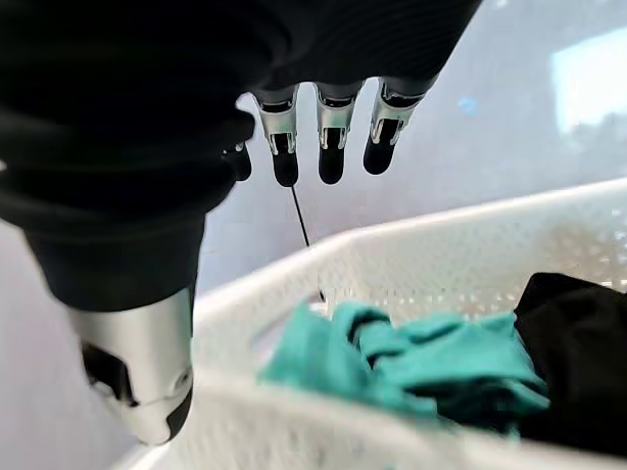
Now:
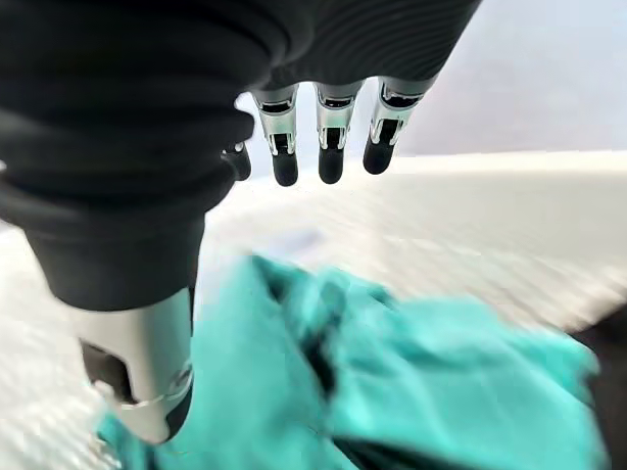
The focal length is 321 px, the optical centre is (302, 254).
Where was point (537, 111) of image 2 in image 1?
[402, 169]
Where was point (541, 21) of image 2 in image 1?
hidden
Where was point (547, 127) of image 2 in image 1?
[412, 179]
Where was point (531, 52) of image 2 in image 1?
hidden
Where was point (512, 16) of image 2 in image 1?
[362, 106]
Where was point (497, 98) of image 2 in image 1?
hidden
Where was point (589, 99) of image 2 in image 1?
[434, 154]
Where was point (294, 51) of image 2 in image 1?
on the gripper
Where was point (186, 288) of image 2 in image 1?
on the gripper
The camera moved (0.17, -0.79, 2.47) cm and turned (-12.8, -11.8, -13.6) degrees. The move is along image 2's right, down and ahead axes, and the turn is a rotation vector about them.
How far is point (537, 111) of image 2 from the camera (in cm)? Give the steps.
Same point in image 1: (402, 169)
Lens distortion: small
Without the rotation = (402, 169) rotated by (12.8, 11.8, 13.6) degrees = (524, 114)
Parallax in x = 524 - 537 = -13 px
Pixels from centre = 524 - 302 = 222 px
Depth = (focal length * move right - pixels from centre * move ahead) / parallax = (321 * 0.17 - 222 * 2.47) / (-13) = (54.57 - 548.34) / (-13) = -493.77 / (-13) = 38.0 cm
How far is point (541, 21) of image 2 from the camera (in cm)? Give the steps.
Same point in image 1: hidden, so can't triangulate
Depth: about 35.2 cm
